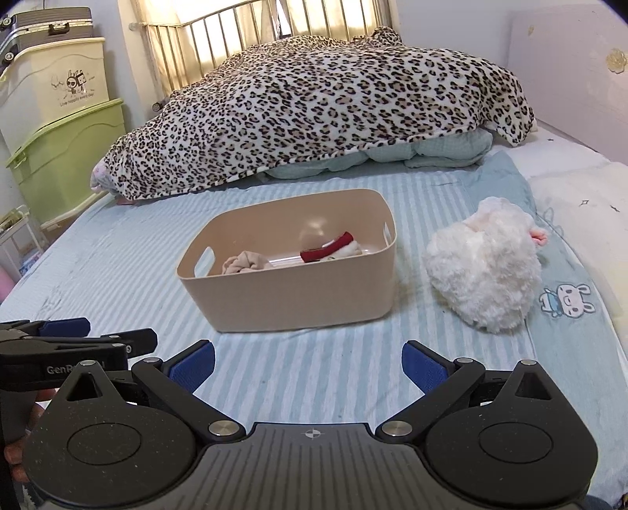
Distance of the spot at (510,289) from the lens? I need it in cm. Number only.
28.3
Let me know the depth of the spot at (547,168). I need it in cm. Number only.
53.4
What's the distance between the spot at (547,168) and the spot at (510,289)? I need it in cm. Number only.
53.4
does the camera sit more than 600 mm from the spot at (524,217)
Nope
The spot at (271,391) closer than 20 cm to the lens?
Nope
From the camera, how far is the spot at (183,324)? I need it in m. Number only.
0.446
